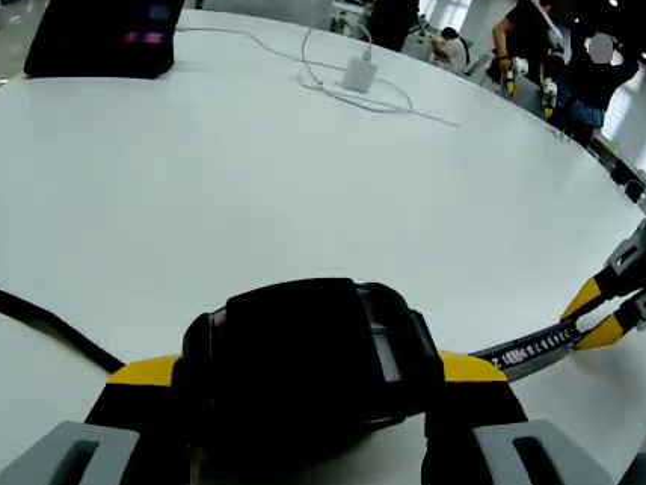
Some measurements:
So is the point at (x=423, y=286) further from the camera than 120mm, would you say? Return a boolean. True
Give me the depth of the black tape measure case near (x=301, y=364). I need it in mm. Roughly 76mm.
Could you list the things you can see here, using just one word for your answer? Tabletop
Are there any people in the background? Yes, a few people.
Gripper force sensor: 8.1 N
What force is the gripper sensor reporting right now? The gripper force sensor reads 8.1 N.
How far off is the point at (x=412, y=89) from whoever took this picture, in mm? Roughly 624mm.
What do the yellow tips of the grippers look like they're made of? Plastic or rubber
